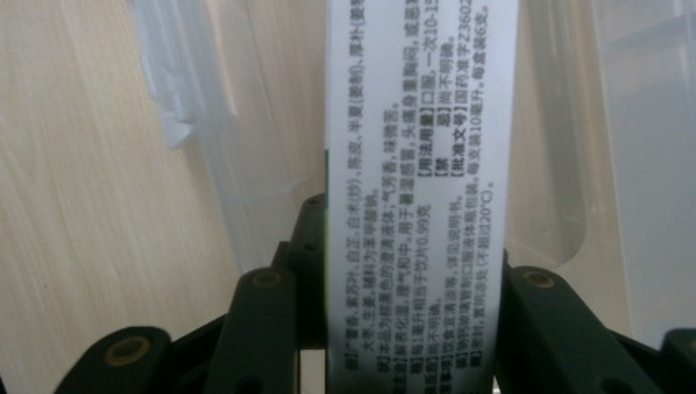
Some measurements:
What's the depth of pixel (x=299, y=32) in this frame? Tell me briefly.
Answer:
Around 205 mm.
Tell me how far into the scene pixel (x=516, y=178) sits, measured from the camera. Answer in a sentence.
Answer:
It's 221 mm away.
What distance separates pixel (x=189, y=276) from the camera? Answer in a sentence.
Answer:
It's 230 mm away.
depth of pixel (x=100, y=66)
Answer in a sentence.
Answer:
That's 207 mm.
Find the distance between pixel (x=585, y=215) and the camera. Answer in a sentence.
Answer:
I'd estimate 226 mm.
